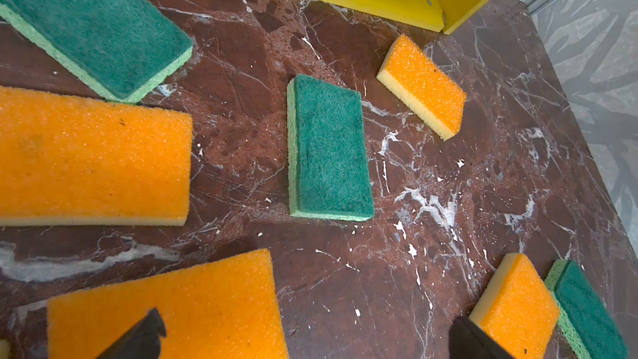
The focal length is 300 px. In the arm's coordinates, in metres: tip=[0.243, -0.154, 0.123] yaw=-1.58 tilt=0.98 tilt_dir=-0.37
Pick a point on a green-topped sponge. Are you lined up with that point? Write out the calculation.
Green-topped sponge: pixel (75, 7)
Where the gripper would land if it went straight down: (223, 325)
Offset right in the picture ≈ -0.117 m
Offset up in the picture ≈ 0.180 m
Picture right, in the arm's axes = (cos(yaw), sin(yaw)) = (cos(-1.58), sin(-1.58)) = (-0.009, -1.000)
Picture up, in the arm's axes = (-sin(yaw), cos(yaw)) = (1.000, -0.009)
Move = offset right * picture right + offset up * picture up = -0.117 * (-0.009, -1.000) + 0.180 * (1.000, -0.009) = (0.181, 0.115) m
New position = tip + move = (0.243, -0.154) + (0.181, 0.115) = (0.424, -0.039) m
Distance to move = sqrt(0.181^2 + 0.115^2) = 0.214 m
Lined up (within 0.02 m)? 0.214 >= 0.02, so no
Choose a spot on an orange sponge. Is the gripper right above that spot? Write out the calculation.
Orange sponge: pixel (176, 328)
Where the gripper would land if it went straight down: (223, 325)
Offset right in the picture ≈ -0.026 m
Offset up in the picture ≈ 0.000 m
Picture right, in the arm's axes = (cos(yaw), sin(yaw)) = (cos(-1.58), sin(-1.58)) = (-0.009, -1.000)
Picture up, in the arm's axes = (-sin(yaw), cos(yaw)) = (1.000, -0.009)
Move = offset right * picture right + offset up * picture up = -0.026 * (-0.009, -1.000) + 0.000 * (1.000, -0.009) = (0.000, 0.026) m
New position = tip + move = (0.243, -0.154) + (0.000, 0.026) = (0.243, -0.128) m
Distance to move = sqrt(0.000^2 + 0.026^2) = 0.026 m
Lined up (within 0.02 m)? 0.026 >= 0.02, so no
